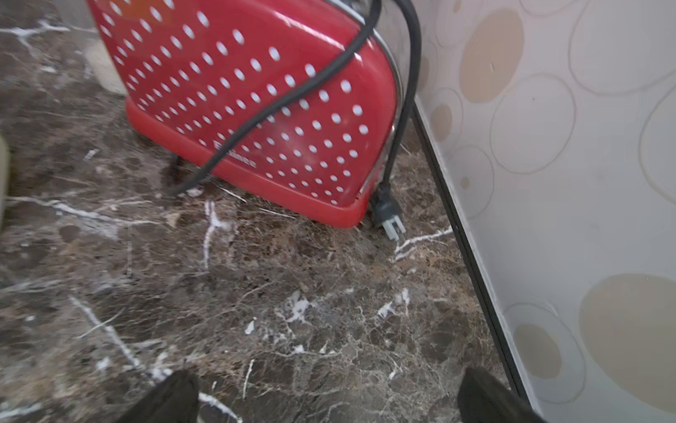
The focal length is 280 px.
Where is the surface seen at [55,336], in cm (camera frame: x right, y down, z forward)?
(-22.6, 9.2, 21.2)

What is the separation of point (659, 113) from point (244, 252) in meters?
0.38

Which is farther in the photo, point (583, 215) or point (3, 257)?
point (583, 215)

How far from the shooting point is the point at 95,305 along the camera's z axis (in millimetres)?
228

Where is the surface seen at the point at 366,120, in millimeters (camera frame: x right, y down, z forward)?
(19, -58, 196)

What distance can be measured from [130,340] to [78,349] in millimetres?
36

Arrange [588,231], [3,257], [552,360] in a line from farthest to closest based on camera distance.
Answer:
[552,360] > [588,231] > [3,257]

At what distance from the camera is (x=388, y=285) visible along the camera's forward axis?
30.5 cm

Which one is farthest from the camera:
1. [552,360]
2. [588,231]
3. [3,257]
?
[552,360]

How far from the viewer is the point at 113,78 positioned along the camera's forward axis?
0.31 metres

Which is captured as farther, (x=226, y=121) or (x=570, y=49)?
(x=570, y=49)

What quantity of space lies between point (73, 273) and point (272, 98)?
0.735 feet

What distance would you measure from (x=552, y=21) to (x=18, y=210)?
559 millimetres

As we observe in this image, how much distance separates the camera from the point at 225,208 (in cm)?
29.7

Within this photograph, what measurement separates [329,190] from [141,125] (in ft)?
0.68

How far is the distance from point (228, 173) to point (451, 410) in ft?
1.01

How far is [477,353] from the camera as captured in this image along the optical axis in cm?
29.5

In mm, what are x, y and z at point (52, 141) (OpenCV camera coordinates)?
(-294, -67, 281)

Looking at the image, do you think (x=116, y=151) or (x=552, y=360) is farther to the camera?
(x=552, y=360)

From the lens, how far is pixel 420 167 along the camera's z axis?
0.40 meters

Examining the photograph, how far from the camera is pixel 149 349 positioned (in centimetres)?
22.4

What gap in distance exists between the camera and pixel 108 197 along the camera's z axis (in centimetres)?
27.1

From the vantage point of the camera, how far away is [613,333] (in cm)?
26.6
